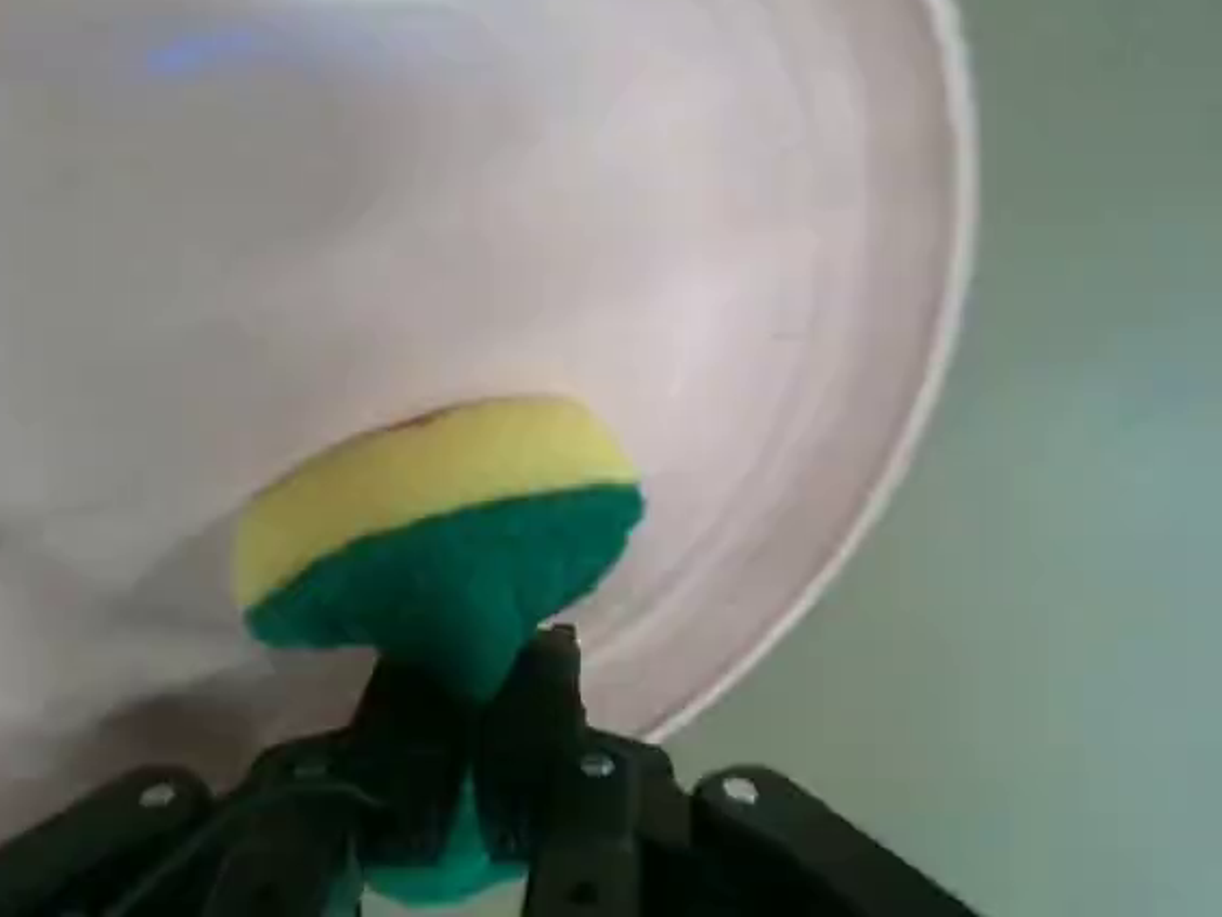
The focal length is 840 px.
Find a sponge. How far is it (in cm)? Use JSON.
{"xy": [438, 532], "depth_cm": 13.8}
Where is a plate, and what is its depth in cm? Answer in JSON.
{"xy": [232, 174], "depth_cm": 12.0}
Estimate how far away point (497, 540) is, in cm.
13.9
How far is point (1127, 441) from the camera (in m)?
0.236
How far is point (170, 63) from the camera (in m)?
0.111
